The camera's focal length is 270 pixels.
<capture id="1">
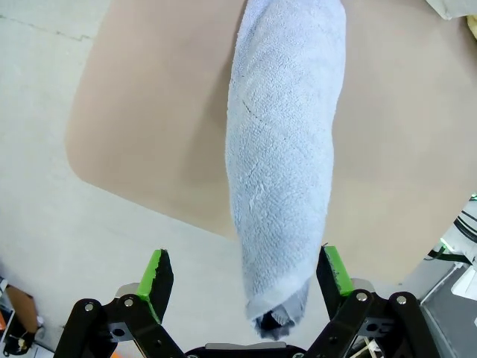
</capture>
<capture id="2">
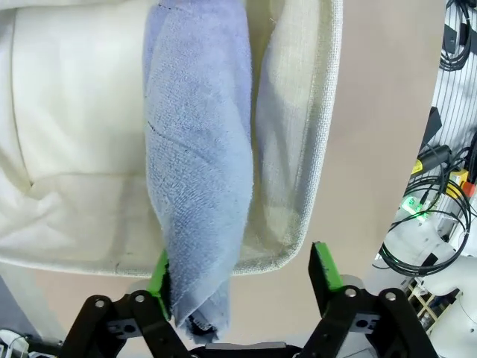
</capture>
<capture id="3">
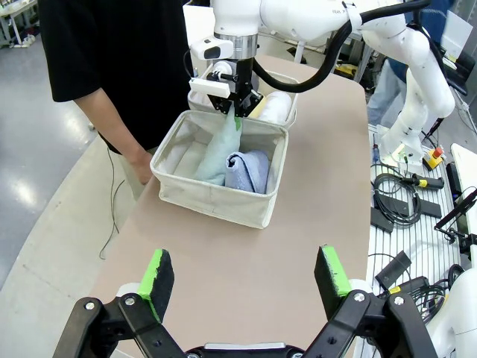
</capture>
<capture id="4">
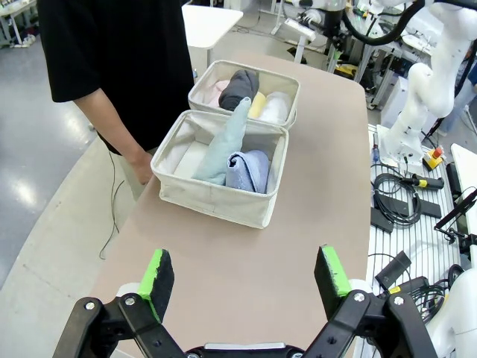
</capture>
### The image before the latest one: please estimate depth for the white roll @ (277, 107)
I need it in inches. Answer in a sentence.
It's about 29.4 inches away.

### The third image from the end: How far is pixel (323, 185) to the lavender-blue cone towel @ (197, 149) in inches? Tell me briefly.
Just about 9.9 inches.

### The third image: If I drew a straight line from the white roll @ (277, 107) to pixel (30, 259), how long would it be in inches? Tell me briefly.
Looks like 66.6 inches.

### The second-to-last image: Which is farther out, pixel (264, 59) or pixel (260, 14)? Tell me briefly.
Pixel (264, 59), I'd say.

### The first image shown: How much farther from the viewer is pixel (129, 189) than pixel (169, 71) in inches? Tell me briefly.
Something like 2.1 inches.

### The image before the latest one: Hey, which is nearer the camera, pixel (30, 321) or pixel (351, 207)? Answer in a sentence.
Pixel (351, 207) is the nearer one.

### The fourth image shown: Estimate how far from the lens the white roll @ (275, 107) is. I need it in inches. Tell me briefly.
29.4 inches.

